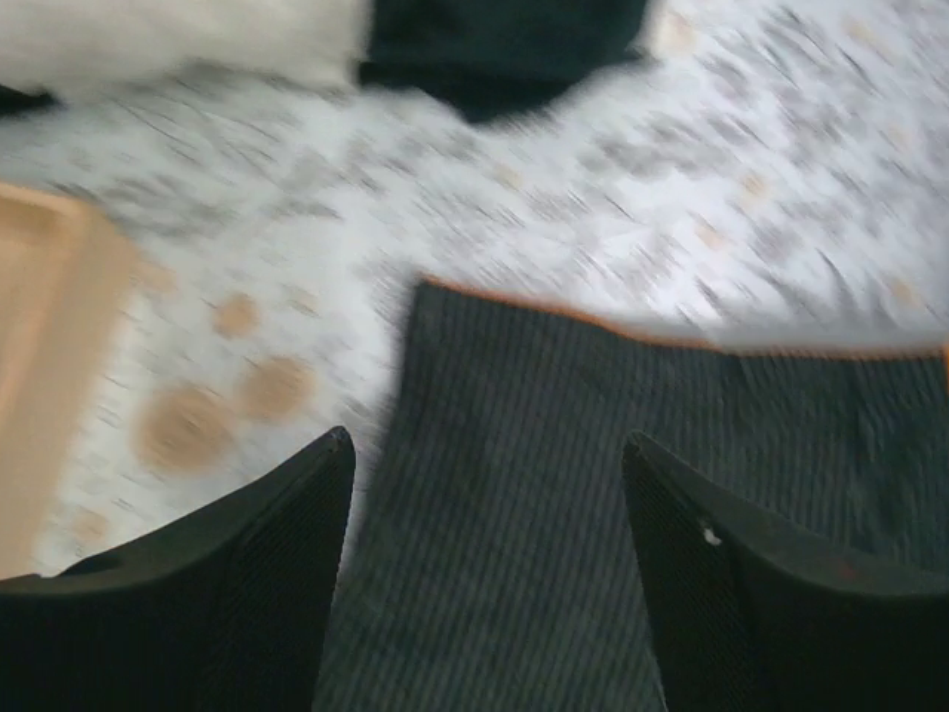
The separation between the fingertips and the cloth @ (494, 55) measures 7.6 inches.
